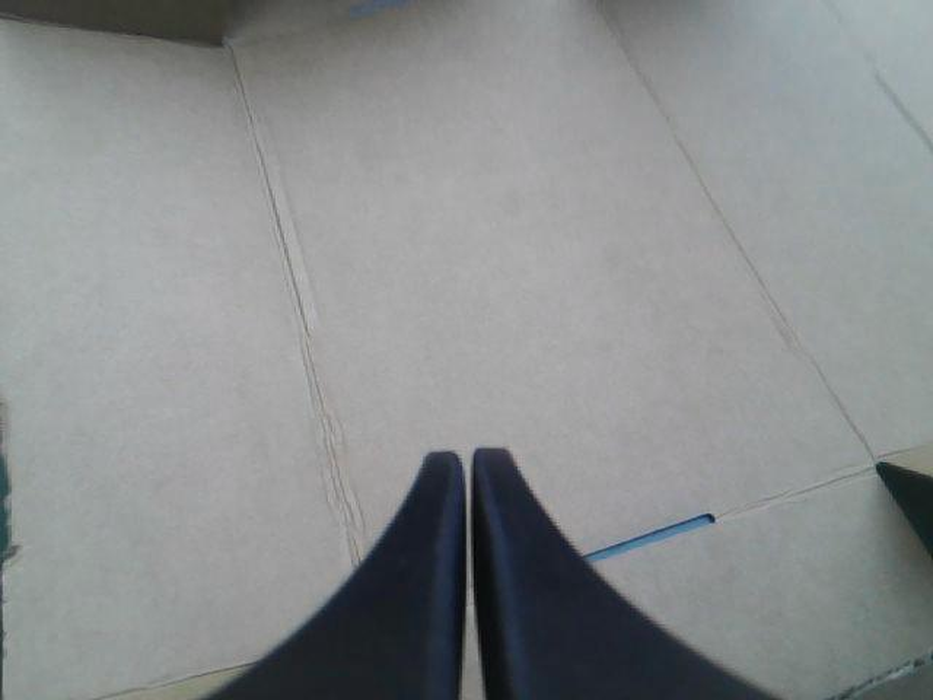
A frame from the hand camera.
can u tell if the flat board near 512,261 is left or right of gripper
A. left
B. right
B. right
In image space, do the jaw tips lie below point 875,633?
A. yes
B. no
B. no
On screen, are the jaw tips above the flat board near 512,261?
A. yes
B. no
B. no
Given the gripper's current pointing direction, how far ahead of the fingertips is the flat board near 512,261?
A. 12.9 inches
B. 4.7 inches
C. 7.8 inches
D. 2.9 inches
C. 7.8 inches
